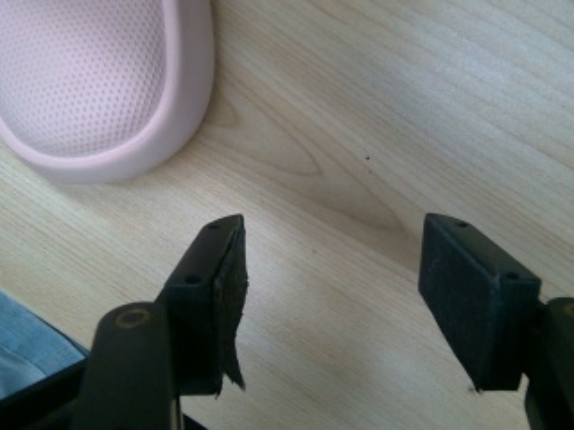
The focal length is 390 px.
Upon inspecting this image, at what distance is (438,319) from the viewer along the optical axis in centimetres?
9.4

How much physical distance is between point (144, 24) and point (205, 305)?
106 mm

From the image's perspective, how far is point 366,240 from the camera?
0.516ft

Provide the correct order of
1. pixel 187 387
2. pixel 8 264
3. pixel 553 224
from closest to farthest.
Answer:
pixel 187 387 < pixel 553 224 < pixel 8 264

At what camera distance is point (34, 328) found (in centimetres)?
23.2

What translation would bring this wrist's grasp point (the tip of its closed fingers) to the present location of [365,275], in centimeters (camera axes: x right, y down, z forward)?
(1.9, 1.8, 4.7)

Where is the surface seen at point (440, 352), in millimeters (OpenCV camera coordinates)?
(63, 57, 158)

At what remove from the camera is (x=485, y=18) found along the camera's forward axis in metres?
0.146

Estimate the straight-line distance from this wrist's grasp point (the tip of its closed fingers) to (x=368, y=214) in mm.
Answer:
49

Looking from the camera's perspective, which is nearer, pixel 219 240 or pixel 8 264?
pixel 219 240

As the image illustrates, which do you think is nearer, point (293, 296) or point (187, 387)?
point (187, 387)

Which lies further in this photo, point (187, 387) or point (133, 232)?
point (133, 232)

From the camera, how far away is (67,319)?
17.3 centimetres

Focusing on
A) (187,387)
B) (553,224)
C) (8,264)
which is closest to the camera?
(187,387)

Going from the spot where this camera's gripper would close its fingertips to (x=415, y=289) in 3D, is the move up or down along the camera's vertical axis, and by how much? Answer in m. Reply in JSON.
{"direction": "down", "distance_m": 0.024}

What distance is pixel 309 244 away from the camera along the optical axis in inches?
6.30

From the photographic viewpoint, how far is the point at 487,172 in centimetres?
15.0

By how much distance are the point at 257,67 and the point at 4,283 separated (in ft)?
0.475

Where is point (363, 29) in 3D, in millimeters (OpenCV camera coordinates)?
(30, -73, 152)

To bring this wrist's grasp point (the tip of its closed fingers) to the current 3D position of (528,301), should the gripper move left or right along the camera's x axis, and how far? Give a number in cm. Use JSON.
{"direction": "right", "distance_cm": 3.0}

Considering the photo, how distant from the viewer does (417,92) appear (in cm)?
15.1

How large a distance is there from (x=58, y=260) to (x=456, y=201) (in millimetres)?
169

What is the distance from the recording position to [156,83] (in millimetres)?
135

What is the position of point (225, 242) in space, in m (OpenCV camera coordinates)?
(-0.014, 0.006, 0.089)

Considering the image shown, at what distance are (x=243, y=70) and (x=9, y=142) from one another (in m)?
0.089

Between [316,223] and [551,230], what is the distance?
9.3 centimetres
